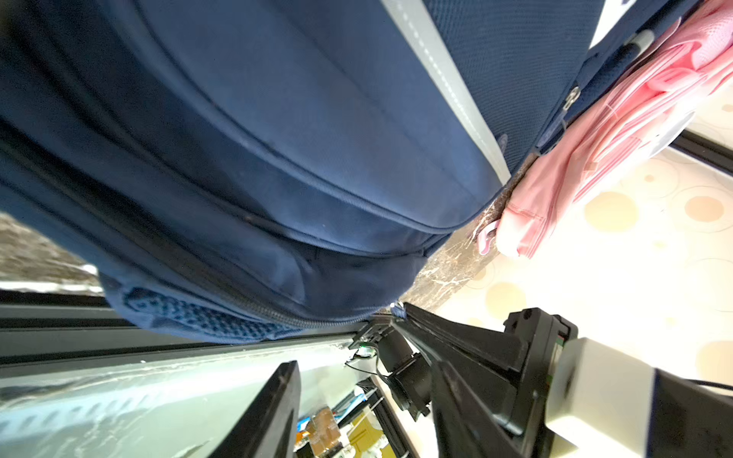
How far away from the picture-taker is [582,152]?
32.6 centimetres

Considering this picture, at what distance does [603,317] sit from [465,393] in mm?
784

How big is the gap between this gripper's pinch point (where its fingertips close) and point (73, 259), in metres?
0.144

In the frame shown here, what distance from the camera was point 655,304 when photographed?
57.8 centimetres

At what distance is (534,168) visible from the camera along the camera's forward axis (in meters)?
0.364

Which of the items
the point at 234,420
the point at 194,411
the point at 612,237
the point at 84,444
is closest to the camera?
the point at 84,444

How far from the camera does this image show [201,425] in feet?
1.112

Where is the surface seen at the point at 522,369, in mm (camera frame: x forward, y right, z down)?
(141, 87, 73)

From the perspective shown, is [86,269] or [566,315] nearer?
[86,269]

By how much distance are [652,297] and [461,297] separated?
41.5 cm

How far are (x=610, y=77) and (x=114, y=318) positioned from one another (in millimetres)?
502

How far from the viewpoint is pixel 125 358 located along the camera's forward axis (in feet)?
0.590

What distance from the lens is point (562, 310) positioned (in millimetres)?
656

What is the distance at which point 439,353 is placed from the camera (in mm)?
154

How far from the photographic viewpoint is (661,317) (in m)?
0.567

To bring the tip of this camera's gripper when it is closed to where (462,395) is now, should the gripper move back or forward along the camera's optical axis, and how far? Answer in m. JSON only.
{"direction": "back", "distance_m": 0.022}

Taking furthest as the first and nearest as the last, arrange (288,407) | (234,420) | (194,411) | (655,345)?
1. (655,345)
2. (234,420)
3. (194,411)
4. (288,407)

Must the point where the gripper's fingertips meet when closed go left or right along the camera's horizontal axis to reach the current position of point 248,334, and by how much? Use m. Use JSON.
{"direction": "left", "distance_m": 0.057}

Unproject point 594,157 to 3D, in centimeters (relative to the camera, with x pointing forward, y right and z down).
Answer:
(31.7, 28.6, -8.2)

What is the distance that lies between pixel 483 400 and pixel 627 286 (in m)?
0.737

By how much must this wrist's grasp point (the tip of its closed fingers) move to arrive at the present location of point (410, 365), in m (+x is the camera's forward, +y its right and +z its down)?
(0.371, 0.085, 0.183)

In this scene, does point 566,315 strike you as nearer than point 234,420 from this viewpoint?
No

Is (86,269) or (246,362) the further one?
(246,362)

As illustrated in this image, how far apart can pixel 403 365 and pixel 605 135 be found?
0.436m

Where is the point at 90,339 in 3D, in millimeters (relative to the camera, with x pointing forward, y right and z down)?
(155, -166, 64)

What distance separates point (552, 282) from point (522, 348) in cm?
68.0

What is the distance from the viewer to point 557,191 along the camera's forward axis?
0.356 meters
